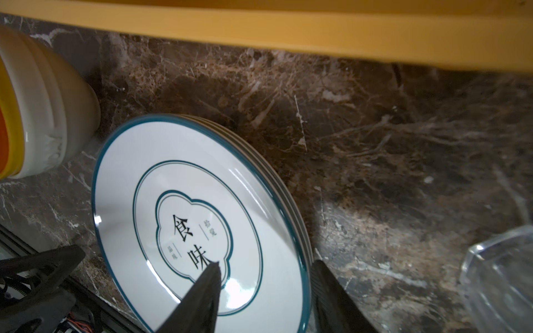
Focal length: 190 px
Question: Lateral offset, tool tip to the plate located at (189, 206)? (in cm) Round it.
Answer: 6 cm to the left

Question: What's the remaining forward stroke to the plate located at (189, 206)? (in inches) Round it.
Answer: approximately 2 in

